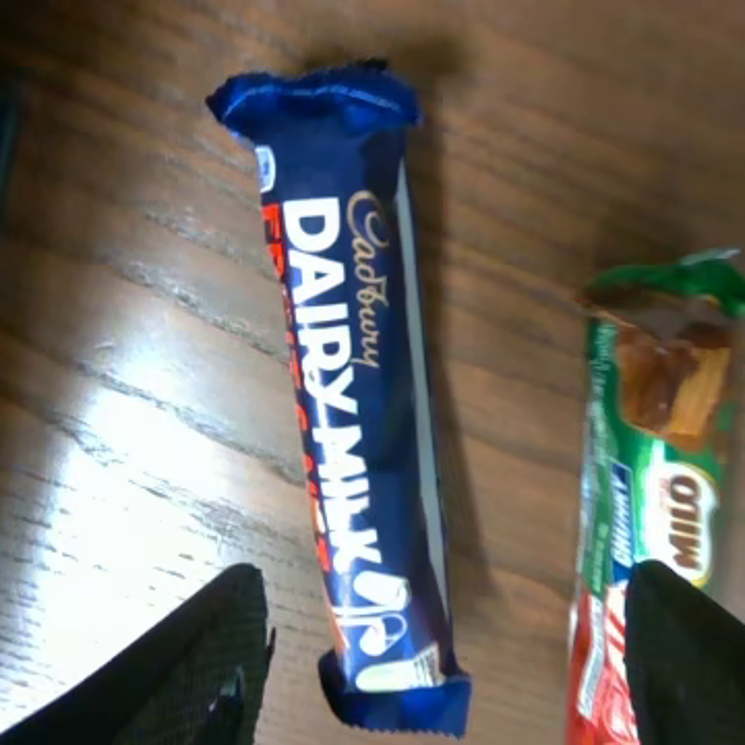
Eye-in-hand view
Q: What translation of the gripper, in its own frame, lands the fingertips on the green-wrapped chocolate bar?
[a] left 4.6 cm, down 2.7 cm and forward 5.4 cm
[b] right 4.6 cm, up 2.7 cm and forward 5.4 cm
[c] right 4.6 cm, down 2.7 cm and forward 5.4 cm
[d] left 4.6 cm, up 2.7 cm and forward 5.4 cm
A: [b] right 4.6 cm, up 2.7 cm and forward 5.4 cm
